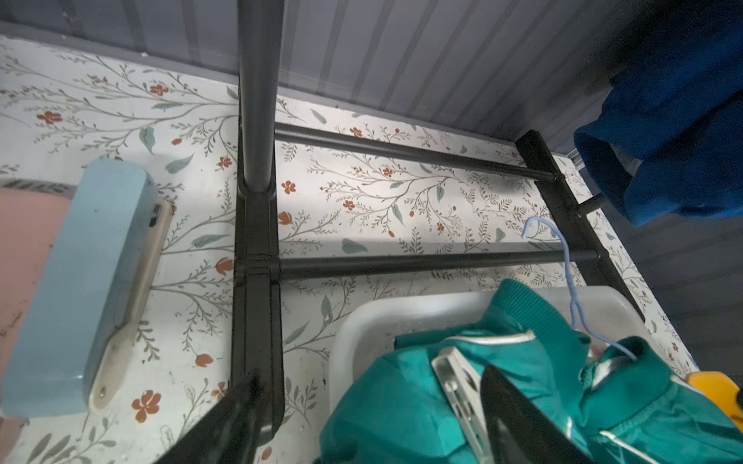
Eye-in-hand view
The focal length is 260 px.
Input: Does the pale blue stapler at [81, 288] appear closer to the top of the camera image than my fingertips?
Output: Yes.
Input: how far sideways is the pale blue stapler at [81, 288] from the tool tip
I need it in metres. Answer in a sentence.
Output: Lining my fingers up with the pale blue stapler at [81, 288] takes a sideways move of 0.172 metres left.
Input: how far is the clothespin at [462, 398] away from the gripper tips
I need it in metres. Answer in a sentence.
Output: The gap between the jaw tips and the clothespin at [462, 398] is about 0.055 metres.
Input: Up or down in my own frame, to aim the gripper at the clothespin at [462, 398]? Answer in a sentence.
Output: In the gripper's own frame, the vertical direction toward the clothespin at [462, 398] is down.
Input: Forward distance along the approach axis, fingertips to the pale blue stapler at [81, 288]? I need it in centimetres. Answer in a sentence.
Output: In the gripper's forward direction, the gap from the tips to the pale blue stapler at [81, 288] measures 6.1 centimetres.
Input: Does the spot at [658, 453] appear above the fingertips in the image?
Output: No.
